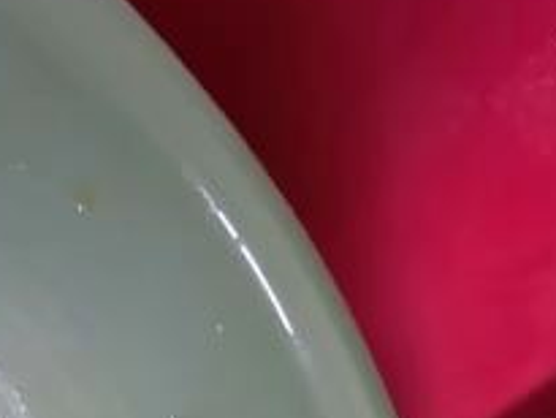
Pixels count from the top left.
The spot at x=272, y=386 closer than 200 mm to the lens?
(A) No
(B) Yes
B

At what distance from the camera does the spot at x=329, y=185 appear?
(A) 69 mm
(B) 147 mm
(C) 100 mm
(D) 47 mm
C

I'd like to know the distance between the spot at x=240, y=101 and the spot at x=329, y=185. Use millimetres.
13 mm.

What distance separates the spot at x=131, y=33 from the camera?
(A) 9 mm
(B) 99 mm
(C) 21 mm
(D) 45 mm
B

